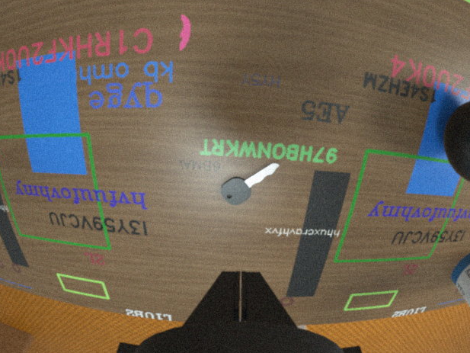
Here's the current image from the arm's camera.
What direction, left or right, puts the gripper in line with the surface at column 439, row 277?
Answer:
I'd say right.
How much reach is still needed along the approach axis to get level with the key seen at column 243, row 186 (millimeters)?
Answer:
Looks like 102 mm.
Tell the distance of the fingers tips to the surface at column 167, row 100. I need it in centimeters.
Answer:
It measures 13.8 cm.
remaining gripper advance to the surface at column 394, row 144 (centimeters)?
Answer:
It's 10.7 cm.
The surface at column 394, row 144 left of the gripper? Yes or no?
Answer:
No
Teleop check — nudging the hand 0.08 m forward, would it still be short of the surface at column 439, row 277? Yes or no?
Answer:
Yes
